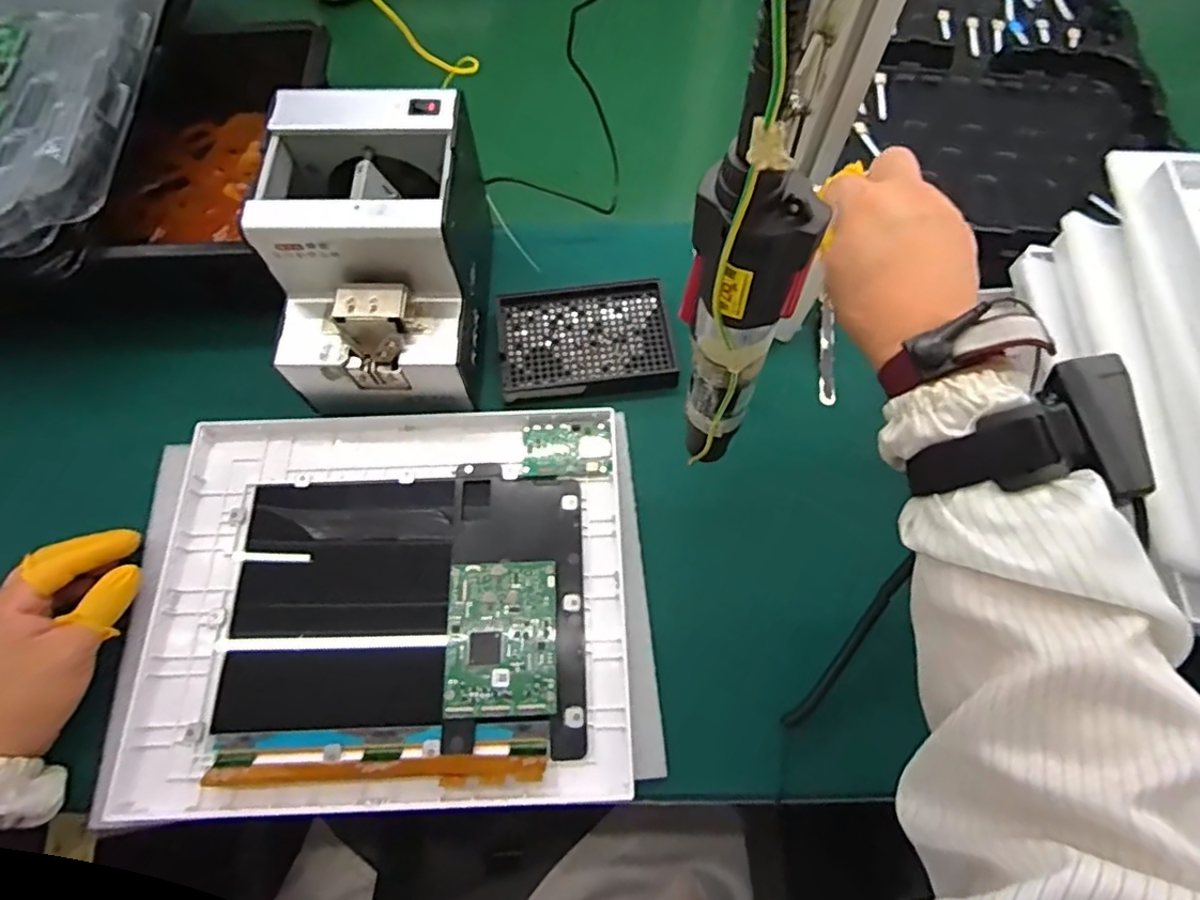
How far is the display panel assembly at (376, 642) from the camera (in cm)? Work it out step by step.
Edges: (119, 663), (655, 663)
Actual size ≈ 36.7 cm
Apparent size = 655 − 119 = 536 px
Focal length ≈ 630 px
Depth = focal length × actual size ÷ apparent size = 630 × 36.7 ÷ 536 = 43.1 cm
